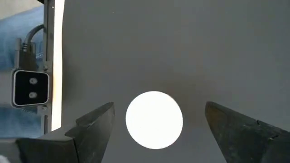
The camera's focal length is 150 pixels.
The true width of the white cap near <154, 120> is 4.6 cm.
